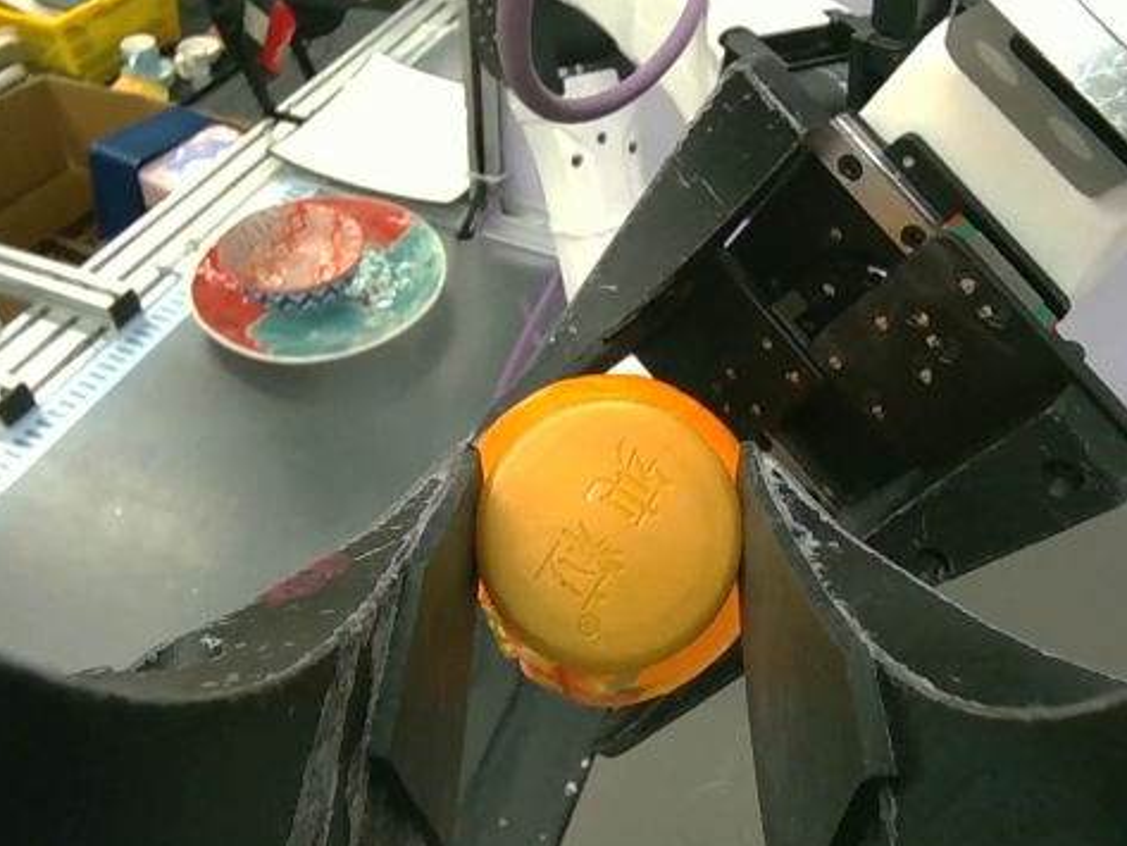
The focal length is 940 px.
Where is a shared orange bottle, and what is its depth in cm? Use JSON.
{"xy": [608, 537], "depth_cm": 13.1}
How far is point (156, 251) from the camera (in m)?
0.867
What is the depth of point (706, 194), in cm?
19.2
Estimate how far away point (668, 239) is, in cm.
19.7
